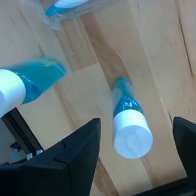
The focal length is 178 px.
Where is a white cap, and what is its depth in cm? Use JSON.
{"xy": [129, 129], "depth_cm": 9.3}
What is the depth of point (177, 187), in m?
0.23
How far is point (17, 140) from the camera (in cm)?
18.9
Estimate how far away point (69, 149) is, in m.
0.07
